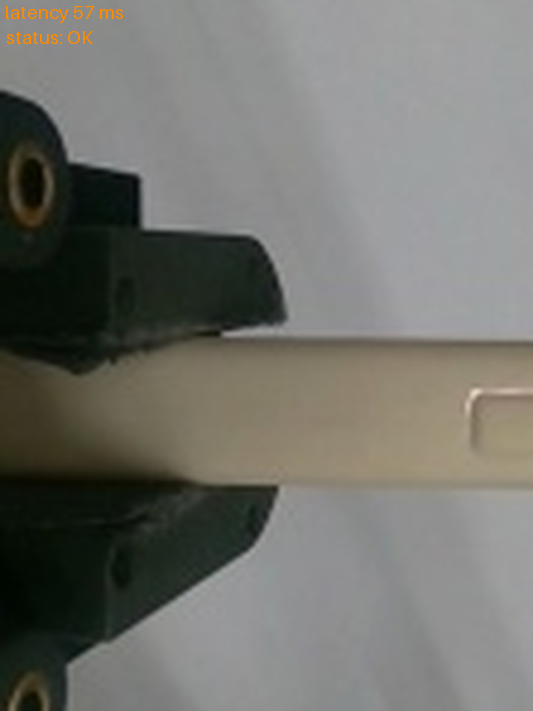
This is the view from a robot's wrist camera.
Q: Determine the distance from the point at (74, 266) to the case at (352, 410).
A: Around 2.6 cm, point to point.
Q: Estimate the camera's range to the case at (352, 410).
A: 8.8 cm or so.
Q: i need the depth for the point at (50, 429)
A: Approximately 8.9 cm.
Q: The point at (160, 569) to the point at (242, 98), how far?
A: I get 18.6 cm.
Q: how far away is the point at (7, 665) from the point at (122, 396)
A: Roughly 2.5 cm in a straight line.
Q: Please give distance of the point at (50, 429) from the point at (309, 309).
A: Estimated: 18.4 cm.
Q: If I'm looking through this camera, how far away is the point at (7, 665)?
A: It's roughly 7.2 cm from the lens.
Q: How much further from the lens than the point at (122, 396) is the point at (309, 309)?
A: Estimated 18.0 cm.
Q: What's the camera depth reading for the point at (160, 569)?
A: I'd estimate 8.5 cm.
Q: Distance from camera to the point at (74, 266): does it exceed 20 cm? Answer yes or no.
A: no
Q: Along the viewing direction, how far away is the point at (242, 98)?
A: 25.3 cm from the camera.
